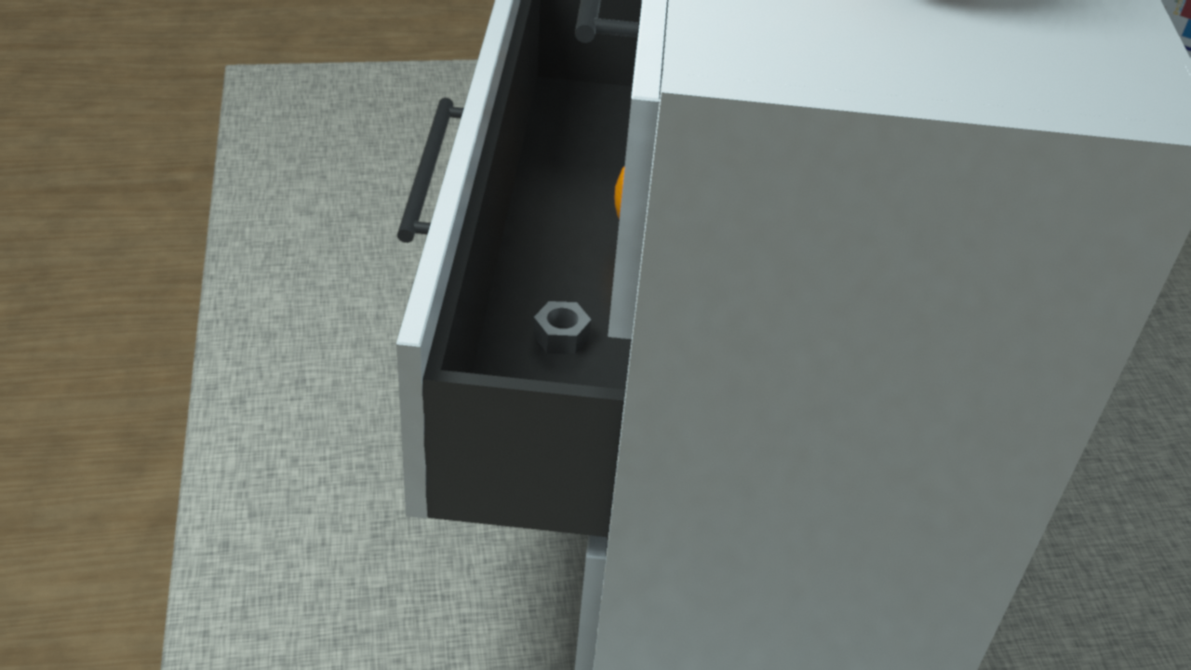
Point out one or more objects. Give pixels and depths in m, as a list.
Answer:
- nut (559, 336): 0.820 m

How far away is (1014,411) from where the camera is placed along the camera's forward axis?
600 millimetres

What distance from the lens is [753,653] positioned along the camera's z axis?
0.750 metres

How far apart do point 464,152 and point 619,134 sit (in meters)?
0.286

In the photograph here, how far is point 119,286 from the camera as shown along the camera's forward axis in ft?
7.686

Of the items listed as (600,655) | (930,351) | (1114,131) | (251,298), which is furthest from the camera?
(251,298)

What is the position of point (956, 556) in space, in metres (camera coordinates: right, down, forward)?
(0.191, 0.117, 0.675)

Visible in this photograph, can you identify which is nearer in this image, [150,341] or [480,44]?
[150,341]

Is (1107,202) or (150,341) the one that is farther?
(150,341)

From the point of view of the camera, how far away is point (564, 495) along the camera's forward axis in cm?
70.5

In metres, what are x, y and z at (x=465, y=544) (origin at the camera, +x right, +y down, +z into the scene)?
(-0.094, 0.152, 0.927)

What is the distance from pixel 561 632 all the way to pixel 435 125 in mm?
361

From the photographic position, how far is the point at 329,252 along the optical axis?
115.9cm

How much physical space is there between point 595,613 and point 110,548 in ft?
4.462

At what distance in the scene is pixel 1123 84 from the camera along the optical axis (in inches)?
20.80

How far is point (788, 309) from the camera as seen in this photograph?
0.569 m

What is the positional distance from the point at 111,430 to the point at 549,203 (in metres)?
1.388

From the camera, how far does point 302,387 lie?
40.64 inches
